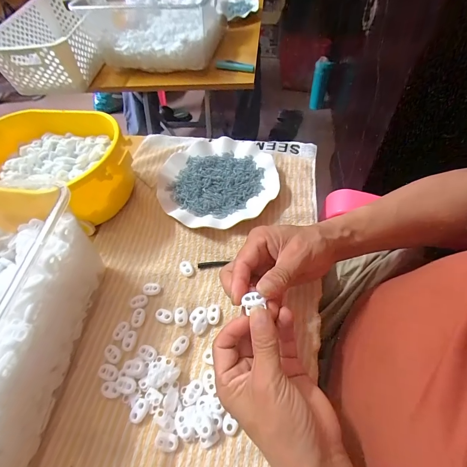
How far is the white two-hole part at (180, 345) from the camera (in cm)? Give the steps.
Edge pixels: (187, 336), (173, 354)
Physical size ≈ 2.6 cm
Size in the image = √((187 − 173)² + (354 − 336)²) = 23 px
Focal length ≈ 280 px
Distance from the camera = focal length × physical size ÷ size in the image = 280 × 2.6 ÷ 23 = 31.7 cm
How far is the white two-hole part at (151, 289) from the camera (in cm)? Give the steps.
Edge pixels: (142, 289), (161, 289)
Physical size ≈ 2.4 cm
Size in the image = 161 − 142 = 19 px
Distance from the camera = focal length × physical size ÷ size in the image = 280 × 2.4 ÷ 19 = 35.4 cm
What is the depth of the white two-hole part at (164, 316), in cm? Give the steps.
Edge pixels: (155, 316), (173, 316)
Physical size ≈ 2.2 cm
Size in the image = 173 − 155 = 18 px
Distance from the camera = focal length × physical size ÷ size in the image = 280 × 2.2 ÷ 18 = 34.2 cm
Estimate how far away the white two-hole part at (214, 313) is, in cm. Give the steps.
Edge pixels: (214, 304), (212, 325)
Physical size ≈ 2.5 cm
Size in the image = √((214 − 212)² + (325 − 304)²) = 21 px
Distance from the camera = focal length × physical size ÷ size in the image = 280 × 2.5 ÷ 21 = 33.3 cm
